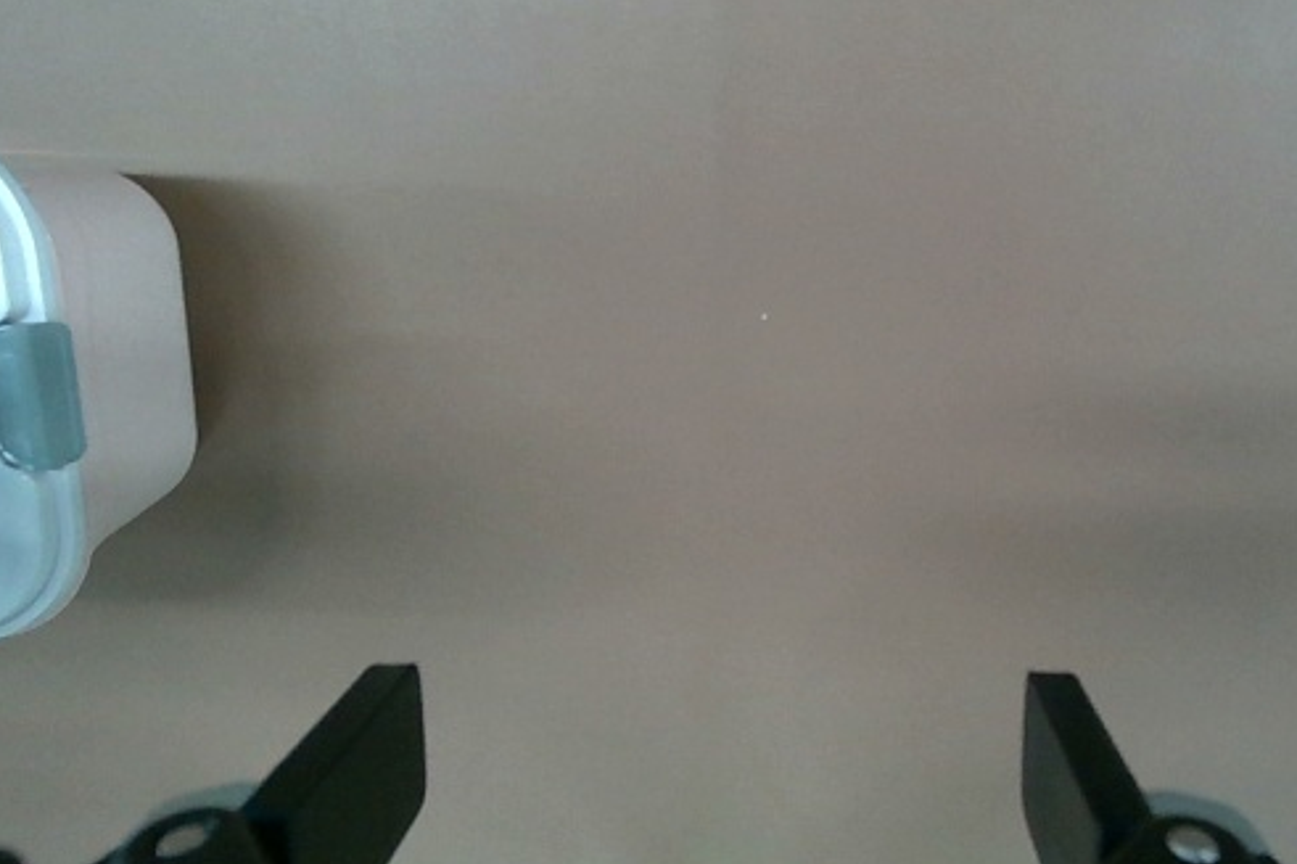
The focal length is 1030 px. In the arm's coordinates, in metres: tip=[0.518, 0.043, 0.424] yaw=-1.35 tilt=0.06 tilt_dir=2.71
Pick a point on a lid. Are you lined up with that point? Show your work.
Lid: pixel (17, 426)
Where the gripper would land: (802, 309)
Gap right in the image ≈ -0.332 m
Gap up in the image ≈ -0.021 m
Image right, in the arm's axes = (cos(yaw), sin(yaw)) = (cos(-1.35), sin(-1.35)) = (0.219, -0.976)
Image up, in the arm's axes = (-sin(yaw), cos(yaw)) = (0.976, 0.219)
Move = gap right × image right + gap up × image up = -0.332 × (0.219, -0.976) + (-0.021) × (0.976, 0.219) = (-0.093, 0.319) m
Goal = tip + move = (0.518, 0.043) + (-0.093, 0.319) = (0.425, 0.362) m
Distance to move = √((-0.093)² + 0.319²) = 0.332 m
Lined up (within 0.02 m)? 0.332 ≥ 0.02, so no
